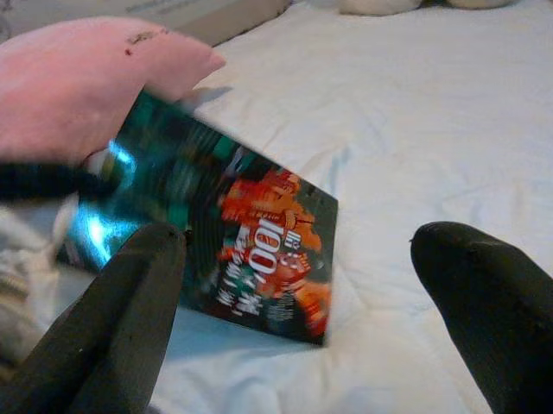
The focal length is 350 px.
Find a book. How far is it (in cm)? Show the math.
Location: (257, 226)
Edge pixels: (101, 175), (331, 260)
Span in the image = √((331 − 101)² + (260 − 175)²) = 245 px
Actual span ≈ 17.3 cm
Distance = focal length × actual span ÷ span in the image = 350 × 17.3 ÷ 245 = 24.7 cm
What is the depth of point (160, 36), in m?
0.504
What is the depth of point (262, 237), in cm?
24.8
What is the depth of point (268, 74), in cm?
66.9
